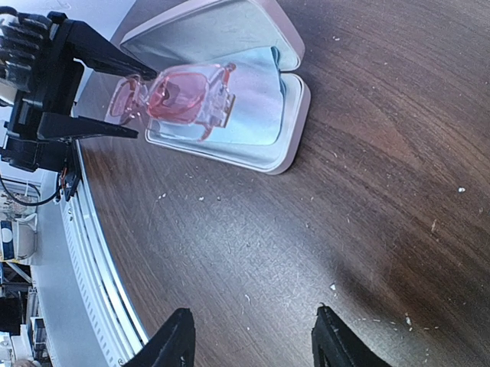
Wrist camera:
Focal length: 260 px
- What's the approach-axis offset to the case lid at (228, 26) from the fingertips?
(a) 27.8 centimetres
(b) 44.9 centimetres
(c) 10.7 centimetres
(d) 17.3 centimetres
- c
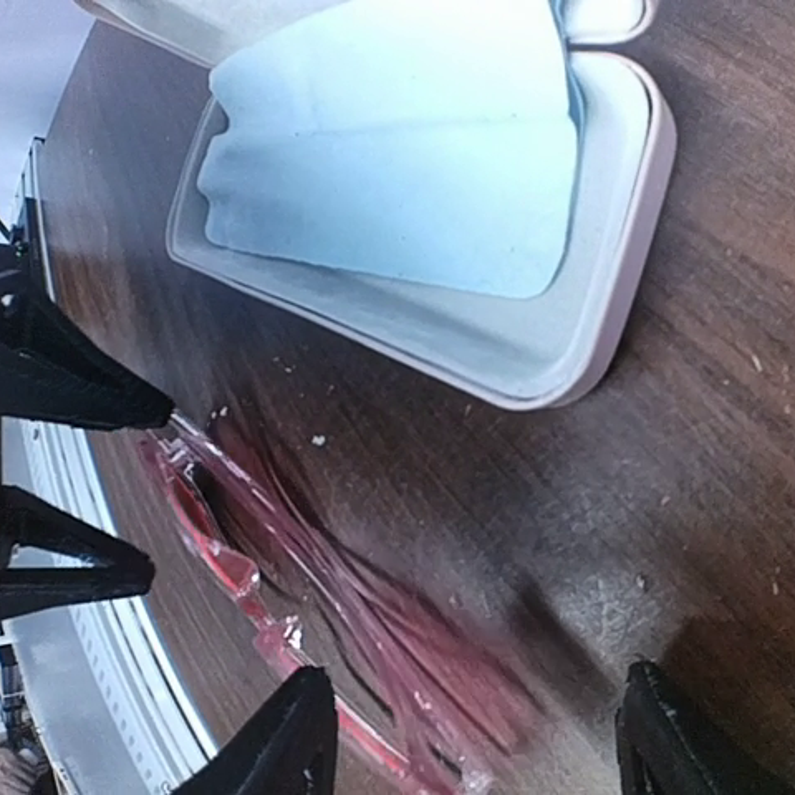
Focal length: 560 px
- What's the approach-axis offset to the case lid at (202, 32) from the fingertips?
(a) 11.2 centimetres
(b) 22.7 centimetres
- a
